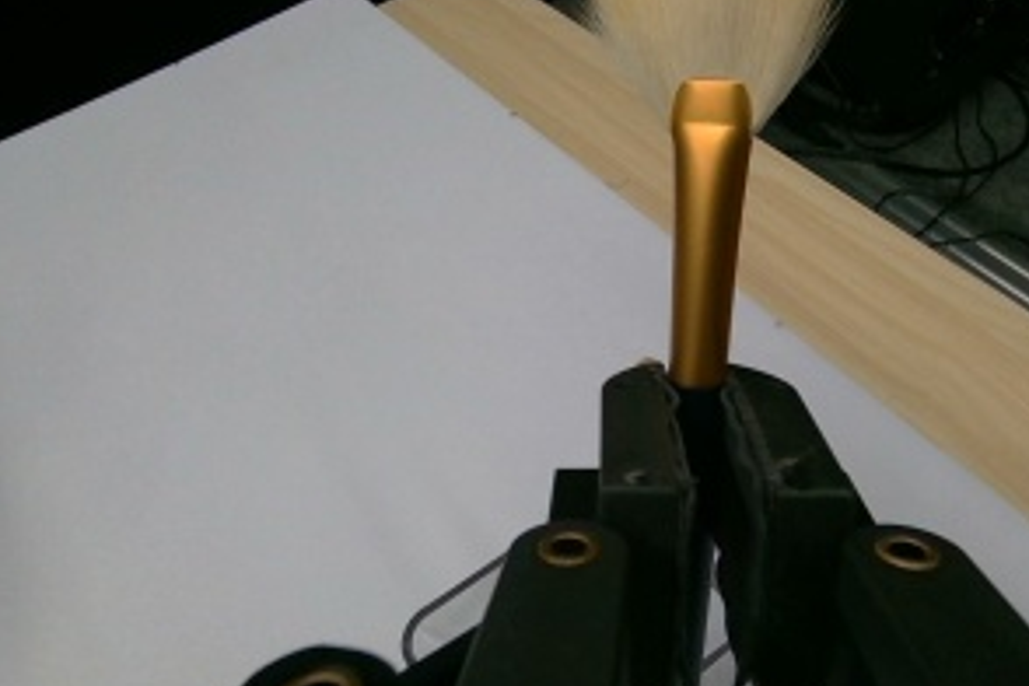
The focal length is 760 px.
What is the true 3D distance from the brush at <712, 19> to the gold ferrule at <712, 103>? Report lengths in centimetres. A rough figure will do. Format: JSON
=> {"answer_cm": 1}
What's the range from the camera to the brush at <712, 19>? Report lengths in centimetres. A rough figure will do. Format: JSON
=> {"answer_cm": 9}
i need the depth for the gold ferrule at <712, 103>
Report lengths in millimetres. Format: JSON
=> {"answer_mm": 84}
